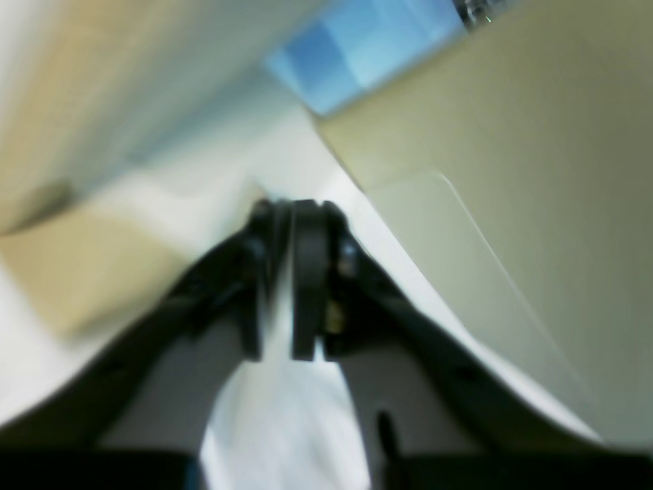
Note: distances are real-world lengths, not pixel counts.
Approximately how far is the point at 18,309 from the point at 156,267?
9.0cm

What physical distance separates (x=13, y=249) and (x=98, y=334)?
0.074m

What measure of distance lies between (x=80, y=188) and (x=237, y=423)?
20.9cm

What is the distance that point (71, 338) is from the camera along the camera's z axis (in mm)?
220

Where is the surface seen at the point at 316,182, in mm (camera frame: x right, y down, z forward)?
(-13, -74, 440)

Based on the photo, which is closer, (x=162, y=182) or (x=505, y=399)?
(x=505, y=399)

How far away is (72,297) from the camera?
22.8 cm

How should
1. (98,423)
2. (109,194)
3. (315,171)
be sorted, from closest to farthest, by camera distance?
(98,423) → (109,194) → (315,171)

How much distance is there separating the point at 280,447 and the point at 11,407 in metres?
0.189

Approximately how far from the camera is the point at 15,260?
21.2 centimetres

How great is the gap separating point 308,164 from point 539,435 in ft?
1.345

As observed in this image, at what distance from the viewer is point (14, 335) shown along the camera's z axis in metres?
0.201

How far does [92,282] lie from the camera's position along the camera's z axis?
239mm

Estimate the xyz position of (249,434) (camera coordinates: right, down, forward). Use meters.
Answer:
(-0.060, 0.147, 0.280)

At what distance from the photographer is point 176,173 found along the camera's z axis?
31.3 cm

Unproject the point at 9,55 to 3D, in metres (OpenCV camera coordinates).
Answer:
(-0.229, -0.137, 0.247)

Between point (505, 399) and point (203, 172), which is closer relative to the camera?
point (505, 399)

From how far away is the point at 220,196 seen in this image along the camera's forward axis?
33.7 centimetres

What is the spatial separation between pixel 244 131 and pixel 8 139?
8.17 inches

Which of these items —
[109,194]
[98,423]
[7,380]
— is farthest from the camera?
[109,194]

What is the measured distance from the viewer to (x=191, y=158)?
32.8cm

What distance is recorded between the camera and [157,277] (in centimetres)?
27.2

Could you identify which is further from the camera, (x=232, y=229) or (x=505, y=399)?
(x=232, y=229)
